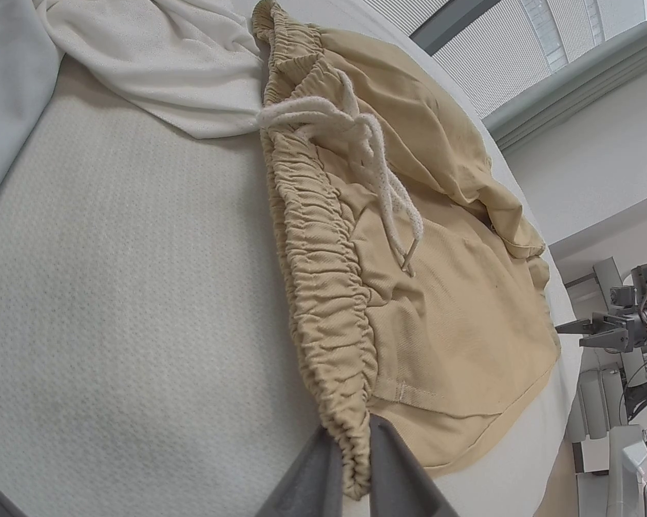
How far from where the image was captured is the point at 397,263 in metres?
0.12

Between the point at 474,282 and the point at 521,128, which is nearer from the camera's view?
the point at 474,282

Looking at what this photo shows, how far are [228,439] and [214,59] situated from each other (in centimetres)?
16.7

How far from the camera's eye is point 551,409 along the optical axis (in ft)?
0.78

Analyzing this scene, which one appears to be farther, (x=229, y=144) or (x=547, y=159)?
(x=547, y=159)

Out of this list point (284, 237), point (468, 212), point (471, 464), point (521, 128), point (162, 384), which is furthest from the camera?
point (521, 128)

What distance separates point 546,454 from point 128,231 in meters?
0.41

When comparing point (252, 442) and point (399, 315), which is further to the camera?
point (399, 315)

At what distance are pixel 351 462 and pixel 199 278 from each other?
0.07 meters

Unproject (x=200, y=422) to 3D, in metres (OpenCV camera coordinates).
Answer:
(-0.037, 0.047, 0.065)

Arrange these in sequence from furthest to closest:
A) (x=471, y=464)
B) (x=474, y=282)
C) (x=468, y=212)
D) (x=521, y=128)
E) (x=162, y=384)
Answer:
(x=521, y=128) → (x=468, y=212) → (x=474, y=282) → (x=471, y=464) → (x=162, y=384)

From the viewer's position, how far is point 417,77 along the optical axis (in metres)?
0.16

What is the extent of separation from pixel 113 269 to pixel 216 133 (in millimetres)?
75

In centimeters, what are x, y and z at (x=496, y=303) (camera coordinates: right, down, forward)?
(16.0, 4.0, 21.3)

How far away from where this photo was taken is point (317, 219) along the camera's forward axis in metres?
0.10

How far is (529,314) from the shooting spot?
10.16 inches

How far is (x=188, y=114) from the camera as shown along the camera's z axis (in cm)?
10.6

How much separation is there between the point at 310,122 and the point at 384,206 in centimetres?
5.2

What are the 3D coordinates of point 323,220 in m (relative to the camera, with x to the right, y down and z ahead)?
(0.000, -0.014, 0.100)

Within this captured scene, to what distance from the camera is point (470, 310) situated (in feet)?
0.58

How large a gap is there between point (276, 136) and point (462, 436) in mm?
176

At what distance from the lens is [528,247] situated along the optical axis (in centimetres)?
29.7

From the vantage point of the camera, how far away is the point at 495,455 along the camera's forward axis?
0.437ft
